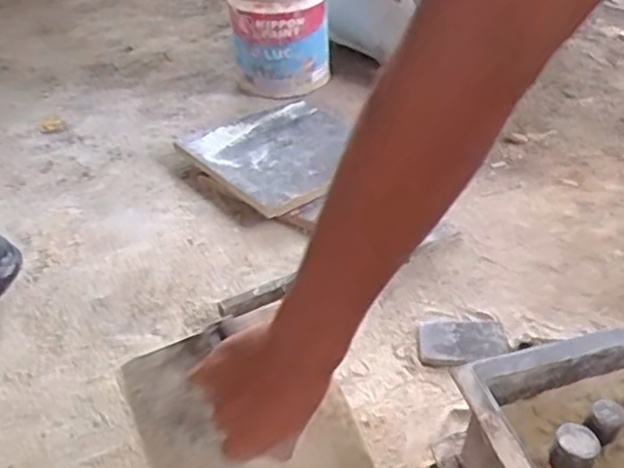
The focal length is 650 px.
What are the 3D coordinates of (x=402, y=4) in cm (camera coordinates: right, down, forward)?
(15.8, -39.8, 111.8)

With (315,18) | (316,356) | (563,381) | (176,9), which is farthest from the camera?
(176,9)

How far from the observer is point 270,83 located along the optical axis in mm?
1106

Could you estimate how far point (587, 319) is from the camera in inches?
29.00

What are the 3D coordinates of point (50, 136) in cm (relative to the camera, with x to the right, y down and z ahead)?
(-39.9, -15.0, 99.9)

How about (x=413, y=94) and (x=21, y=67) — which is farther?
(x=21, y=67)

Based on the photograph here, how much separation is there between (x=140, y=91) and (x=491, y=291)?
696mm

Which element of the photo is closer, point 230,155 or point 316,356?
point 316,356

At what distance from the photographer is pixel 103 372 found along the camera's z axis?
0.669m

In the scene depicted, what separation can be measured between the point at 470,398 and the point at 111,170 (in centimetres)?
63.6

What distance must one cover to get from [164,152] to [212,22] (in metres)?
0.522

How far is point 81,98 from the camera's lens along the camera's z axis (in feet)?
3.657

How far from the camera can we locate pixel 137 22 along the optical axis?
4.437 ft

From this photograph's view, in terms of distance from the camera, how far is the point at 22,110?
3.509ft

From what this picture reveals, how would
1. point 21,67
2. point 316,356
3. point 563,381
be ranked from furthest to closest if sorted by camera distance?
point 21,67 > point 563,381 > point 316,356

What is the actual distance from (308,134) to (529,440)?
23.28 inches

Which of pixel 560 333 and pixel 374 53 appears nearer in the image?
pixel 560 333

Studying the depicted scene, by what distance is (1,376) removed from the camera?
65.4 centimetres

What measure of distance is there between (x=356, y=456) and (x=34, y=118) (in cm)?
78.1

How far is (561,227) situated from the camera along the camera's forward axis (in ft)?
2.834

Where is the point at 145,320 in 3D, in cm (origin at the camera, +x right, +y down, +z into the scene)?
(-18.1, 9.4, 72.1)

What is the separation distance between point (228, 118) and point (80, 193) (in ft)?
0.938

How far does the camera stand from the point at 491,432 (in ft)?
1.571
